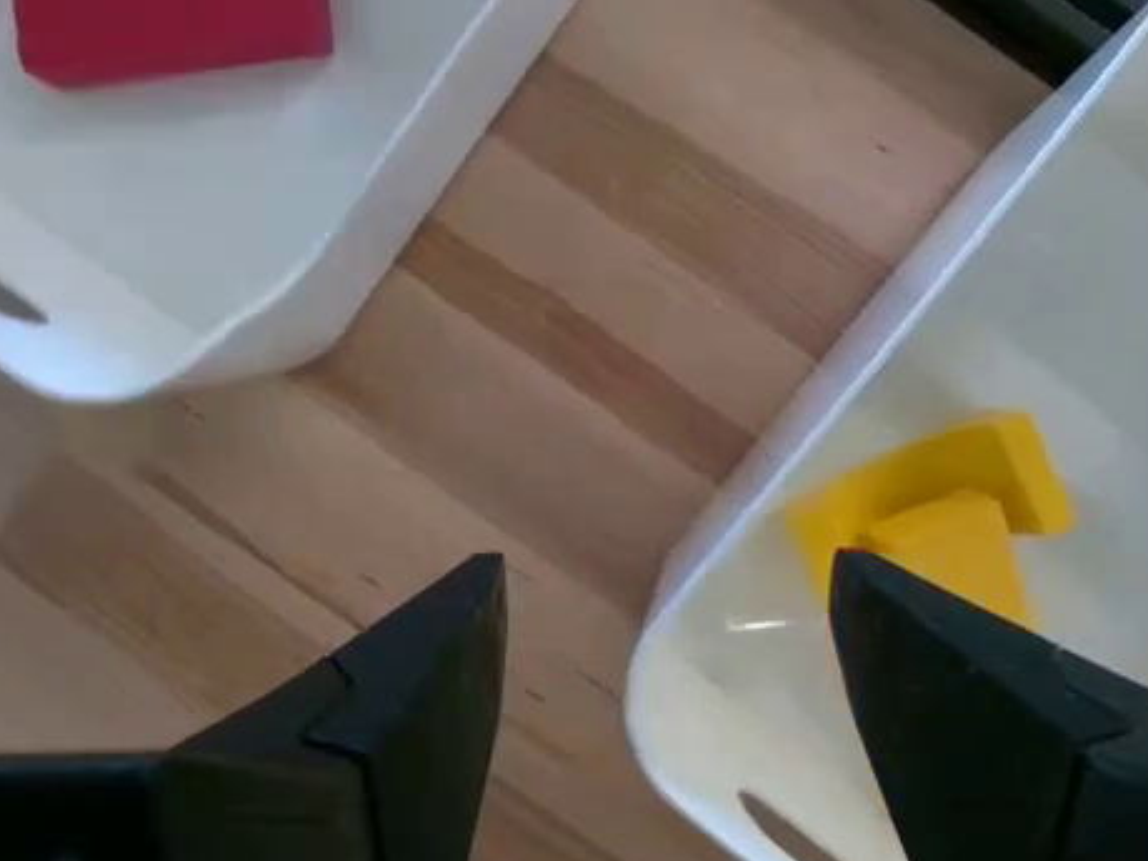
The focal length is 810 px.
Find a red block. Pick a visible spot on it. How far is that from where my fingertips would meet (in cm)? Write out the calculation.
Where the fingertips would meet: at (678, 584), depth ≈ 10.9 cm
Red block: at (98, 38), depth ≈ 20.7 cm
Forward = object depth − fingertip depth = 20.7 − 10.9 = 9.8 cm
Right of the fingertips ≈ -14.0 cm
Down from the fingertips ≈ -12.4 cm
Straight-line distance = √(forward² + right² + down²) = √(9.8² + (-14.0)² + (-12.4)²) = 21.1 cm
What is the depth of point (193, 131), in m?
0.222
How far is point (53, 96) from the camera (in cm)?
22.3
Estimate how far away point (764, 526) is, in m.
0.226
